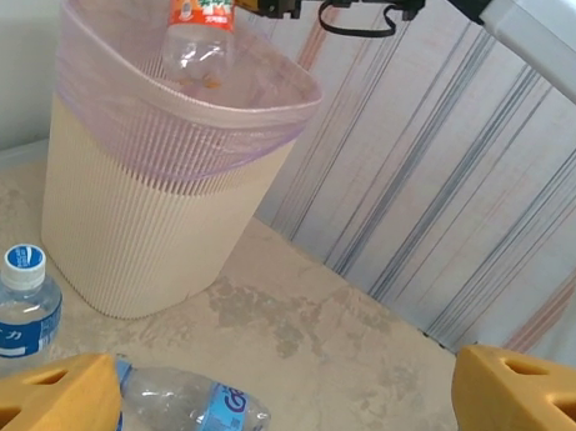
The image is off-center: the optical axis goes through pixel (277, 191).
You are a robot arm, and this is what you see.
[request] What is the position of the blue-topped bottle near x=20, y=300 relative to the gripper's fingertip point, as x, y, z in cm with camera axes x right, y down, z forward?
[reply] [-20.2, 5.1, 28.5]
